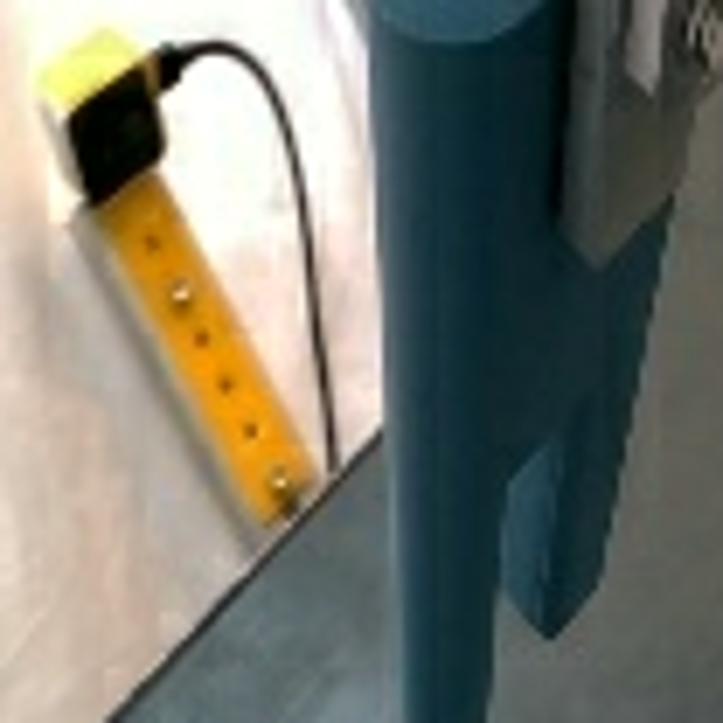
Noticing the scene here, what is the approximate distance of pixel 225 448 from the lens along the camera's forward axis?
517mm

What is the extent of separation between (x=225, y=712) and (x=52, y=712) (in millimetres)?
107

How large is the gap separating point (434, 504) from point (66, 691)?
373 millimetres

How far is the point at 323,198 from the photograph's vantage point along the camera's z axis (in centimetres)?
58.2

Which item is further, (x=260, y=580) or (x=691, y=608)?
(x=260, y=580)

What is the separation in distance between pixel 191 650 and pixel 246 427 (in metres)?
0.10

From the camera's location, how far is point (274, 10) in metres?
0.58

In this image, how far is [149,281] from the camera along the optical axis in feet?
1.67

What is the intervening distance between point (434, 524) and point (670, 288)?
36.4 cm

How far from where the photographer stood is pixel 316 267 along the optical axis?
1.900ft

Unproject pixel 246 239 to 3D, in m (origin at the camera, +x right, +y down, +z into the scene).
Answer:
(-0.057, -0.047, 0.564)

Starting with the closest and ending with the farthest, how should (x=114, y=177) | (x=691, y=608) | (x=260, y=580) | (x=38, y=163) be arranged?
(x=691, y=608) < (x=260, y=580) < (x=114, y=177) < (x=38, y=163)

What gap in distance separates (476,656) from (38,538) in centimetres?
34.8

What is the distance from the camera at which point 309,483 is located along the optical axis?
52.5 centimetres

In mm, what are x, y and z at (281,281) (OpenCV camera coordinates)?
(-40, -31, 571)

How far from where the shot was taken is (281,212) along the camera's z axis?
572 mm

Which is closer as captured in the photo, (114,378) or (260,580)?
(260,580)

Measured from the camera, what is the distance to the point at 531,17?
0.379ft

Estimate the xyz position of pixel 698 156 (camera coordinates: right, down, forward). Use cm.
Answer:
(17.4, -7.9, 54.6)

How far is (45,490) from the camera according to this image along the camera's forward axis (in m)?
0.51

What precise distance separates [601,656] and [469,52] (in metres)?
0.33

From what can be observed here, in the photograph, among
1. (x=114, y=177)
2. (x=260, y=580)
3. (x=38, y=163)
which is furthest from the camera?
(x=38, y=163)
